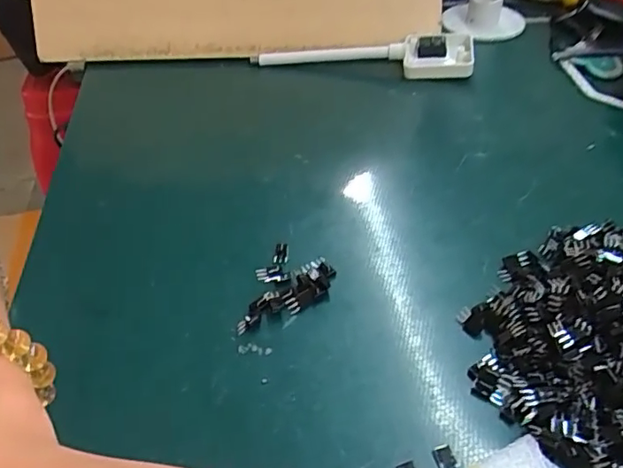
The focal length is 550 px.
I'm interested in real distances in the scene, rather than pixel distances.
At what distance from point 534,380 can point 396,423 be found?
52mm

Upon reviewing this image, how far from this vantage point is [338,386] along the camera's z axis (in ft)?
0.677

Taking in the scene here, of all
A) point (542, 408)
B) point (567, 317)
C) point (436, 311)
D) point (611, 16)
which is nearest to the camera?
point (542, 408)

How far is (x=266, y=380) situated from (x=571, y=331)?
115 mm

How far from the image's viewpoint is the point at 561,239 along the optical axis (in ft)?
0.839

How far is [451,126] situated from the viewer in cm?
34.2

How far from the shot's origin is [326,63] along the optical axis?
41.4 cm

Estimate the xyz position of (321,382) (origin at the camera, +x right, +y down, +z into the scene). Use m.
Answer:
(0.004, 0.056, 0.208)

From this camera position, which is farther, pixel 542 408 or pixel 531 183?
pixel 531 183

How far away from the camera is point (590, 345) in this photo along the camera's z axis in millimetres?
201

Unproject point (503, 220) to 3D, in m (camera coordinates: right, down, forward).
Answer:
(0.096, -0.007, 0.275)

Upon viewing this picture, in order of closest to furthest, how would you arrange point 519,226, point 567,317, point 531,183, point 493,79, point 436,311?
point 567,317
point 436,311
point 519,226
point 531,183
point 493,79

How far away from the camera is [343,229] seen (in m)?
0.270

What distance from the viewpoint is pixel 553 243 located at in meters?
0.256

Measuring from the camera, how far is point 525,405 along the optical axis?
0.631 ft

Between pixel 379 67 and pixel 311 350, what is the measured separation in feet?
0.833

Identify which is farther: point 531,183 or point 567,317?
point 531,183

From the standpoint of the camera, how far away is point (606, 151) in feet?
1.055

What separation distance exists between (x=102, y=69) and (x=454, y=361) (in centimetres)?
33.8

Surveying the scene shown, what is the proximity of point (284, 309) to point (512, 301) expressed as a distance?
0.312 ft

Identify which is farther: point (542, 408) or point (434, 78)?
point (434, 78)

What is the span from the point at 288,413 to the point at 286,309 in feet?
0.154

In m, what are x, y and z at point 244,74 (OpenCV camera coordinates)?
(-0.050, -0.119, 0.412)
